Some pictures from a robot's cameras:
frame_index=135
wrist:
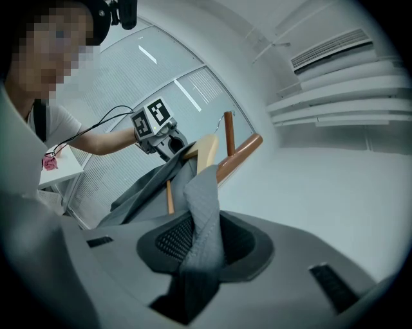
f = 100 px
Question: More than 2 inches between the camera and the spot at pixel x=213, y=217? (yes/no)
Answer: yes

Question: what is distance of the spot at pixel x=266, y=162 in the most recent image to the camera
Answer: roughly 41 inches

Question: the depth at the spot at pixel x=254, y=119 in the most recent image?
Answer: roughly 36 inches

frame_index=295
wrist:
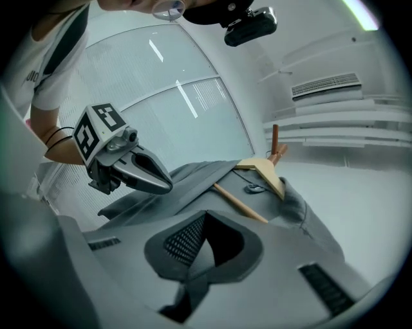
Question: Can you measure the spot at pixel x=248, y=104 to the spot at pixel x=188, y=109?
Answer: roughly 27 inches

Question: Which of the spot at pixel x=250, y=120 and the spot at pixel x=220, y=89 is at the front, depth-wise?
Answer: the spot at pixel x=220, y=89

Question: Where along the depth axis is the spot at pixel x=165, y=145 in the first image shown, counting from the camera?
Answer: roughly 10 inches

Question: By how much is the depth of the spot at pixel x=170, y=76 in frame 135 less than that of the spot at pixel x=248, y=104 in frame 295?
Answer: 11 inches

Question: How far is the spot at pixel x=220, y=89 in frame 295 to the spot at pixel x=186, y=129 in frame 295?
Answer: roughly 20 inches

